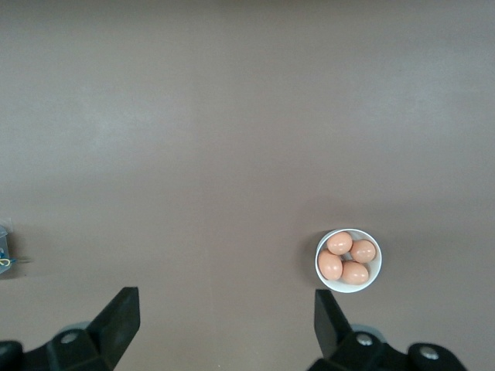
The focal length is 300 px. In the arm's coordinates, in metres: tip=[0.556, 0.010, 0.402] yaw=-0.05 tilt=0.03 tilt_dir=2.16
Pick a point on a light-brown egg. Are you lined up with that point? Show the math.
Light-brown egg: pixel (363, 251)
Spot straight below the gripper: (245, 199)
Gap right in the image: about 0.208 m
Gap up in the image: about -0.091 m
Image right, in the arm's axes = (cos(yaw), sin(yaw)) = (cos(-0.05), sin(-0.05)) = (0.999, -0.050)
Image up, in the arm's axes = (-sin(yaw), cos(yaw)) = (0.050, 0.999)
Move = gap right * image right + gap up * image up = 0.208 * (0.999, -0.050) + (-0.091) * (0.050, 0.999) = (0.203, -0.101) m
New position = tip + move = (0.556, 0.010) + (0.203, -0.101) = (0.759, -0.091) m
Length of the move = sqrt(0.203^2 + (-0.101)^2) = 0.227 m
Lined up (within 0.02 m)? 0.227 >= 0.02, so no
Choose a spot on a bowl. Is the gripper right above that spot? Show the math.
Bowl: pixel (373, 267)
Spot straight below the gripper: (245, 199)
Gap right in the image: about 0.229 m
Gap up in the image: about -0.123 m
Image right, in the arm's axes = (cos(yaw), sin(yaw)) = (cos(-0.05), sin(-0.05)) = (0.999, -0.050)
Image up, in the arm's axes = (-sin(yaw), cos(yaw)) = (0.050, 0.999)
Move = gap right * image right + gap up * image up = 0.229 * (0.999, -0.050) + (-0.123) * (0.050, 0.999) = (0.223, -0.134) m
New position = tip + move = (0.556, 0.010) + (0.223, -0.134) = (0.779, -0.124) m
Length of the move = sqrt(0.223^2 + (-0.134)^2) = 0.260 m
Lined up (within 0.02 m)? 0.260 >= 0.02, so no
